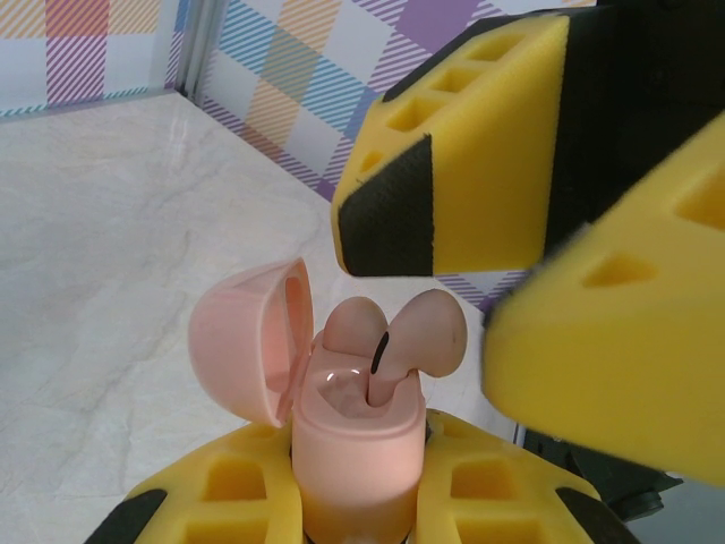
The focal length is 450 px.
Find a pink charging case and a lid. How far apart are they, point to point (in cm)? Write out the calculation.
Pink charging case: pixel (357, 453), depth ≈ 5.8 cm
Lid: pixel (244, 340), depth ≈ 6.5 cm
Gap in the image plane ≈ 2.2 cm
Depth gap = 6.5 - 5.8 = 0.7 cm
Distance = √(gap in the image plane² + depth gap²) = √(2.2² + 0.7²) = 2.3 cm
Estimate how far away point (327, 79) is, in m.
0.706
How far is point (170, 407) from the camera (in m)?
0.375
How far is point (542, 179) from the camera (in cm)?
9.7
